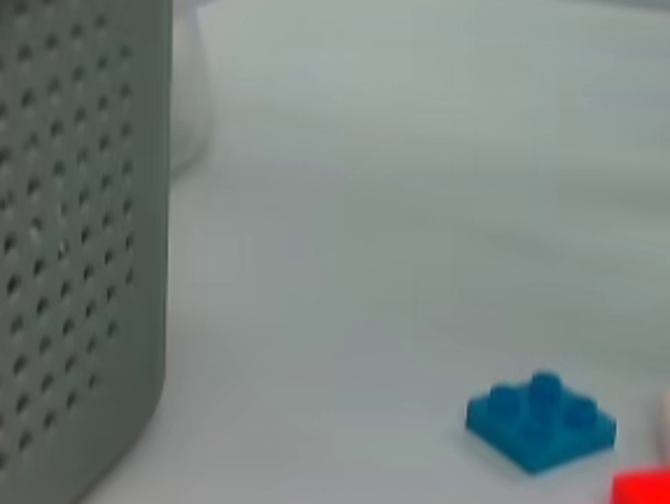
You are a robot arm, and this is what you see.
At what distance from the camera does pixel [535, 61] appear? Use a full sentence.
Relative to the camera, pixel [535, 61] sits at a depth of 76.1 cm.
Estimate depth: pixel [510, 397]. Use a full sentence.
Pixel [510, 397] lies at roughly 41.3 cm from the camera.
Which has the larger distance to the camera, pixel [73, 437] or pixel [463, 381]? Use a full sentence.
Of the pair pixel [73, 437] and pixel [463, 381], the one farther out is pixel [463, 381].
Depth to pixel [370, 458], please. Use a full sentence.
The camera is separated from pixel [370, 458] by 40.6 cm.
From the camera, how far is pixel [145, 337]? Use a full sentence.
Relative to the camera, pixel [145, 337] sits at a depth of 39.0 cm.
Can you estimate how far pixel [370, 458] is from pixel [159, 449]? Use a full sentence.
Between pixel [159, 449] and pixel [370, 458], the distance is 6.0 cm.
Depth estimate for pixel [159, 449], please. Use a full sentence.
Judging by eye, pixel [159, 449] is 40.9 cm from the camera.
